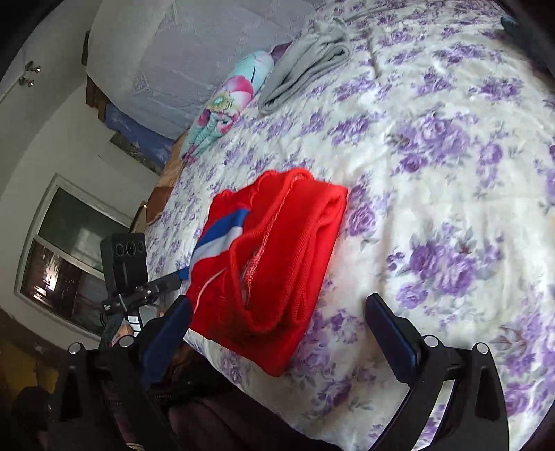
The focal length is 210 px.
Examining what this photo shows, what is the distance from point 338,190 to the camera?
5.47 inches

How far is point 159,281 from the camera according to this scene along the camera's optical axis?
0.680ft

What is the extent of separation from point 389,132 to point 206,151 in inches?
27.78

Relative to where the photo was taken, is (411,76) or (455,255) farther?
(411,76)

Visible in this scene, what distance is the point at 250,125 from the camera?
45.9 cm

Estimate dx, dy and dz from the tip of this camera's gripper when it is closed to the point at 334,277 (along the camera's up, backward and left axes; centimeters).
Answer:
(1.1, -0.4, -3.5)

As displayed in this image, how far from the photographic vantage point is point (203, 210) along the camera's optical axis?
418 mm

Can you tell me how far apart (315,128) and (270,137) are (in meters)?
0.132

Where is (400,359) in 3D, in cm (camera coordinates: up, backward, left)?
(-4.9, -6.4, -4.8)

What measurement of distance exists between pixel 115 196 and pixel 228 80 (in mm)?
1588

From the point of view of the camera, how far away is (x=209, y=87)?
860 millimetres

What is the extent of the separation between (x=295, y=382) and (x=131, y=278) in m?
0.264

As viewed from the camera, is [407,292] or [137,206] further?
[137,206]

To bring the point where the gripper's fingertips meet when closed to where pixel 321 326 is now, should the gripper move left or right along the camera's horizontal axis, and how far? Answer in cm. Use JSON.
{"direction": "right", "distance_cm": 2.5}

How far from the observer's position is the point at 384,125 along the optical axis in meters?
0.156

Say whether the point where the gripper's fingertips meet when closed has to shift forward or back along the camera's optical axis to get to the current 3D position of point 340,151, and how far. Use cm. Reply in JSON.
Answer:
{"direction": "forward", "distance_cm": 5.3}

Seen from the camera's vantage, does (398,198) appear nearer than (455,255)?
No

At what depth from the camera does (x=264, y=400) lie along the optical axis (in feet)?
0.427

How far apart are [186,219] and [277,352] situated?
408 millimetres

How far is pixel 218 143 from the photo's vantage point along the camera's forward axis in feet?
2.019

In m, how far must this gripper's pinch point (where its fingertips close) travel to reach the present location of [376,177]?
0.108

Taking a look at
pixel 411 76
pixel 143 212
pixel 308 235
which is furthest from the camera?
pixel 143 212

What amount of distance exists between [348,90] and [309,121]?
0.235 ft

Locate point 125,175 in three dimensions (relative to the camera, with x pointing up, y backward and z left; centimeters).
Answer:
(56.5, -154.7, 142.0)

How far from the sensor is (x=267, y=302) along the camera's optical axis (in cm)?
12.1

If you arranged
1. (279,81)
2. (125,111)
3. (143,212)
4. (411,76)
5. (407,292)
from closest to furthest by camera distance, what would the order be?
1. (407,292)
2. (411,76)
3. (279,81)
4. (125,111)
5. (143,212)

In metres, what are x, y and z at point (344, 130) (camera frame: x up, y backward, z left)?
(0.107, -0.190, -0.066)
